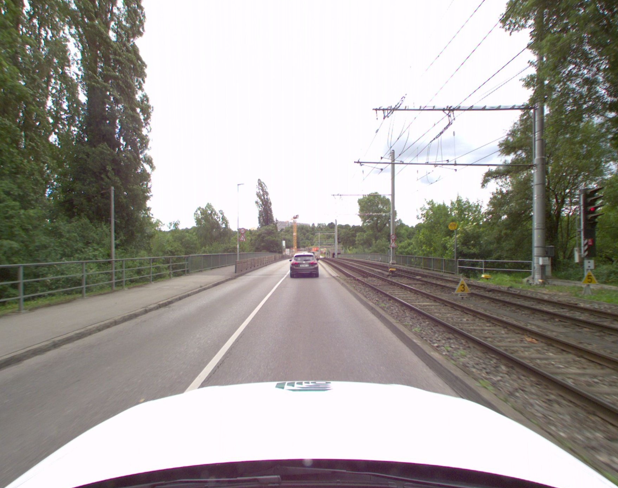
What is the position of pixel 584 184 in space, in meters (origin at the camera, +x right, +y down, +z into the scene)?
(15.86, -3.35, 20.24)

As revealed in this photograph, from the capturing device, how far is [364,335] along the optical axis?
20.8ft

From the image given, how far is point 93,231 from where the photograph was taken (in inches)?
609

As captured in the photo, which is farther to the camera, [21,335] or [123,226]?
[123,226]

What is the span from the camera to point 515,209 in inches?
737

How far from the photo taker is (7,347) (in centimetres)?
540

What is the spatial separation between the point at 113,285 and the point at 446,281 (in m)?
16.5

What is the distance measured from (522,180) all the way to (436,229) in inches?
373

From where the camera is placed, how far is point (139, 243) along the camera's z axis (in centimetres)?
2237

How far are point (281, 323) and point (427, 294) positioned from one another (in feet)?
23.0

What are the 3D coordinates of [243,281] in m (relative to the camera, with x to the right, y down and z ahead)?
(-3.56, 2.03, 18.34)

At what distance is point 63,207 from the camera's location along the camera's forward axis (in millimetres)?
17874

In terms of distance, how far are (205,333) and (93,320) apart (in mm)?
2952

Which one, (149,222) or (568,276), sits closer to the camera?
(568,276)

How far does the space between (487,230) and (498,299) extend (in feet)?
52.5

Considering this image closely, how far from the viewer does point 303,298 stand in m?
11.3

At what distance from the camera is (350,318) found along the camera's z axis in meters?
7.91

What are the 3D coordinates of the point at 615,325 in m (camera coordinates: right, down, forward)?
(6.79, 1.80, 7.76)

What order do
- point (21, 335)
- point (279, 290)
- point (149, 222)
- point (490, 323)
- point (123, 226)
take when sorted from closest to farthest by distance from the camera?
point (21, 335)
point (490, 323)
point (279, 290)
point (123, 226)
point (149, 222)

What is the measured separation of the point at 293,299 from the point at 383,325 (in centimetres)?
456

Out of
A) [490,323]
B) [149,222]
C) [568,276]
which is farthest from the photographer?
[149,222]

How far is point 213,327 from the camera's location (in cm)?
714
